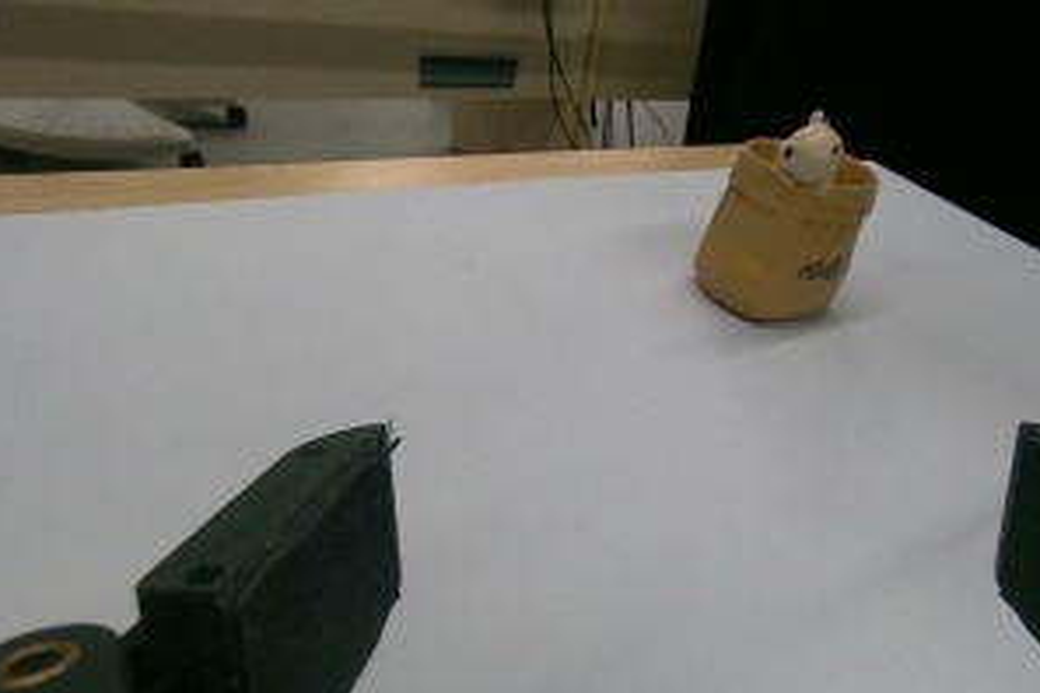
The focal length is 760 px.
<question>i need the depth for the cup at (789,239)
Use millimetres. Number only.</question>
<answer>376</answer>
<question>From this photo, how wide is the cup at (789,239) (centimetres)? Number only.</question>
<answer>7.0</answer>
